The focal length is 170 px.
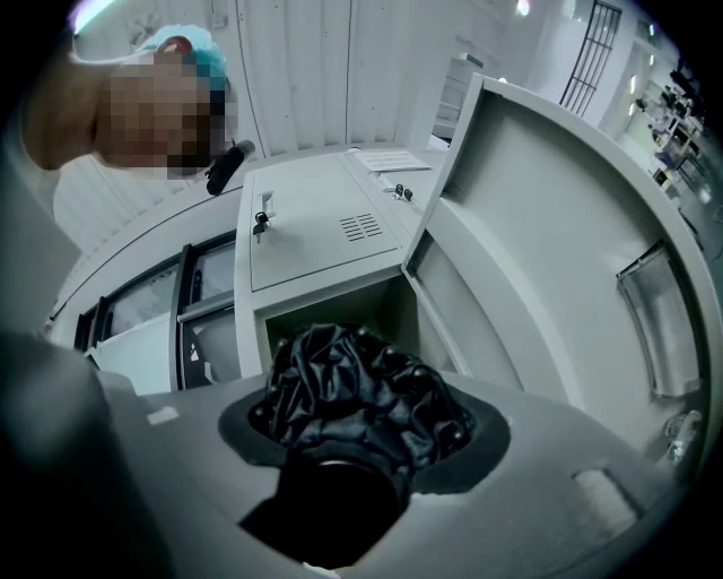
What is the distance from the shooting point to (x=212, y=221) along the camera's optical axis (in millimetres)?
1074

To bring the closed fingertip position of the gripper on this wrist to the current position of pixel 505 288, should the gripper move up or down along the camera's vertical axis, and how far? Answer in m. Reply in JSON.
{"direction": "up", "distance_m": 0.050}

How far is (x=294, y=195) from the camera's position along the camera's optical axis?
0.346 meters

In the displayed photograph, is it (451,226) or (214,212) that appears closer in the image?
(451,226)

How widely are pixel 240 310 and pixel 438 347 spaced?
0.322 meters

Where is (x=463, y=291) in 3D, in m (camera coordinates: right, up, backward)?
(0.112, -0.007, -0.172)

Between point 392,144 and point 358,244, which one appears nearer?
point 358,244

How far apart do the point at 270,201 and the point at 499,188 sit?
405mm

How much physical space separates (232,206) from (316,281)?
4.555 feet

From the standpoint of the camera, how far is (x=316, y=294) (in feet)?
0.808

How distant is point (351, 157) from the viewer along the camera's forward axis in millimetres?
453

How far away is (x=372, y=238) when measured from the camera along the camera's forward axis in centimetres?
29.3

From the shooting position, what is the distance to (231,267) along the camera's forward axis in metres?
1.177

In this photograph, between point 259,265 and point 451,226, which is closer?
point 451,226

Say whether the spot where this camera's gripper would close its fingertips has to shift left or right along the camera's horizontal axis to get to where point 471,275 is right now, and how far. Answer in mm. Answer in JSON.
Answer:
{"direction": "right", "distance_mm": 110}

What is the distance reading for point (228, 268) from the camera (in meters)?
1.171

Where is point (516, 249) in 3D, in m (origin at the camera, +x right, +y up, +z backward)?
(0.116, 0.027, -0.101)

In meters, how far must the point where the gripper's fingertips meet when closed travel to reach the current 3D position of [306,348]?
0.036

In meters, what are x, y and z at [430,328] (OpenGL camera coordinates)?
(0.120, -0.075, -0.281)

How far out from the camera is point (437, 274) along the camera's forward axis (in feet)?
0.686

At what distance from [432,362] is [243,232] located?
1.478ft

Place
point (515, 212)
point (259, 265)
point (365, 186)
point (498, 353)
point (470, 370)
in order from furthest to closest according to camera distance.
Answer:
1. point (365, 186)
2. point (259, 265)
3. point (470, 370)
4. point (498, 353)
5. point (515, 212)

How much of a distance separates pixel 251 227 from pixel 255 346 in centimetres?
23.0

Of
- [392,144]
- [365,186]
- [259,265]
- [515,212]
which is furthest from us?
[392,144]

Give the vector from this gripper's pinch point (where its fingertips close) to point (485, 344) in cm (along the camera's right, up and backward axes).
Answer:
(14.0, -1.1, -5.0)

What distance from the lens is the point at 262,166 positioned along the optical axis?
1070 millimetres

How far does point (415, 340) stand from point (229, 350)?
3.604 feet
